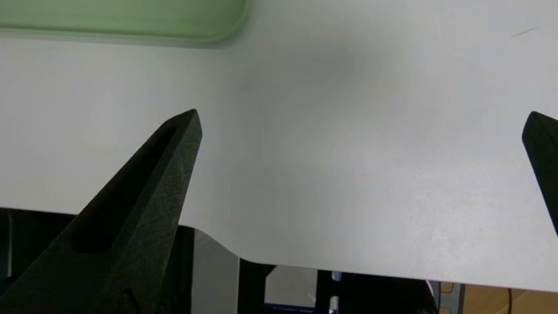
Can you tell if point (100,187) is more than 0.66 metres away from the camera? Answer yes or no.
No.
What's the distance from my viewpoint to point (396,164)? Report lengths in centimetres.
30.9 centimetres.
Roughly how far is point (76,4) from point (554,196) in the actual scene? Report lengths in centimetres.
roughly 35.8 centimetres
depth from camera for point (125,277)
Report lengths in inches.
3.1 inches.
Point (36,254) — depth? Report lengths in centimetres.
Around 52.4 centimetres.
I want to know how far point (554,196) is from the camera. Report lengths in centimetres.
I'd estimate 9.5 centimetres.
